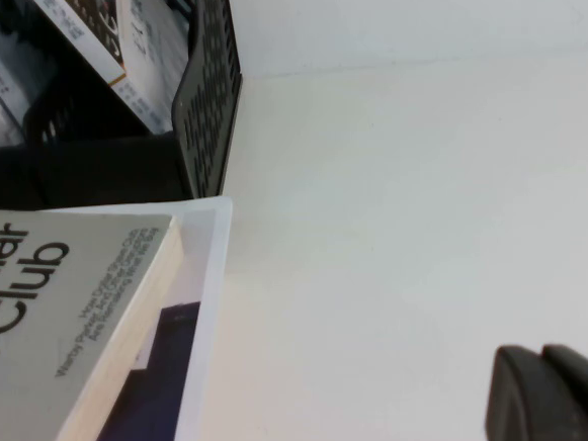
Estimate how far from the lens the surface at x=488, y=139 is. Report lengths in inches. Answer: Its depth is about 18.4 in.
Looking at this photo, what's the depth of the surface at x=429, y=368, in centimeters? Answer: About 30.8 cm.
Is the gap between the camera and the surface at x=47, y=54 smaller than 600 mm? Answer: yes
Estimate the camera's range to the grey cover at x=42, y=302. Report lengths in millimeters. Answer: That's 269 mm.
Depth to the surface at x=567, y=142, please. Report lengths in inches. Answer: The camera is 17.9 in from the surface at x=567, y=142.
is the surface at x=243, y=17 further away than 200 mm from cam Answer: yes
